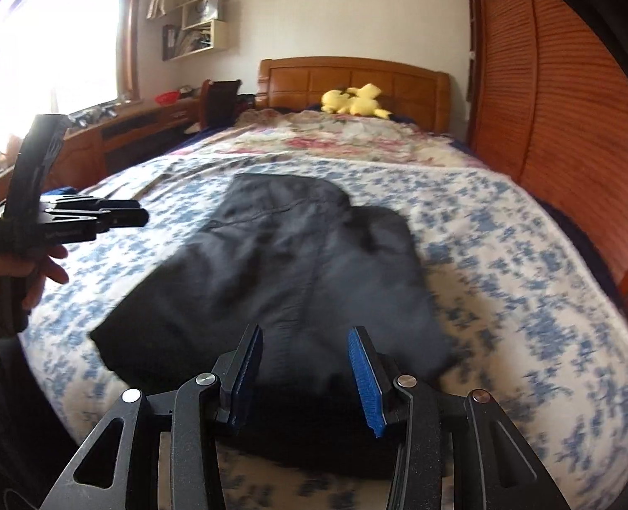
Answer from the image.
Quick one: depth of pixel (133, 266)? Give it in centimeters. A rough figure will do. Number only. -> 31
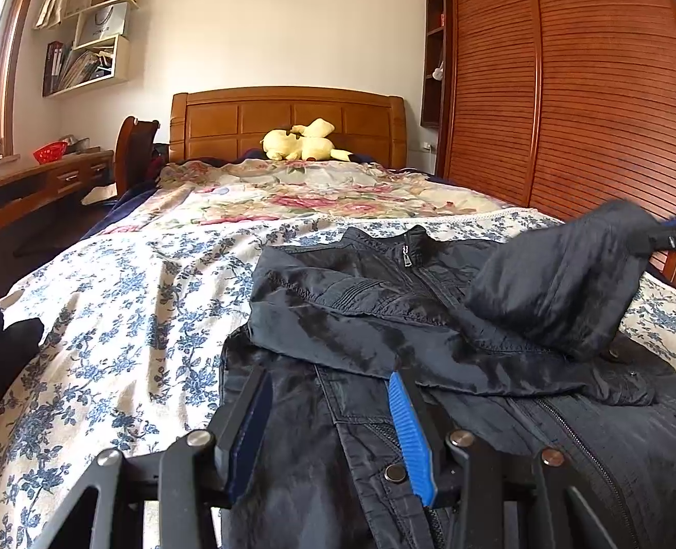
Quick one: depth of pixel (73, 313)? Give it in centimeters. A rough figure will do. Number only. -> 32
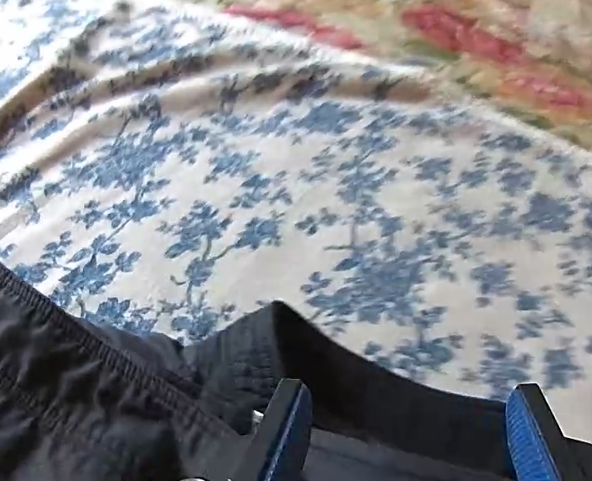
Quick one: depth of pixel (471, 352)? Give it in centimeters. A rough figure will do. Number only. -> 31
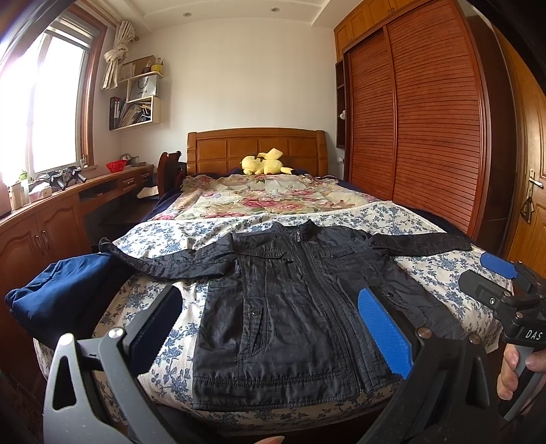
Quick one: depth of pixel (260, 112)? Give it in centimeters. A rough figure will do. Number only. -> 196
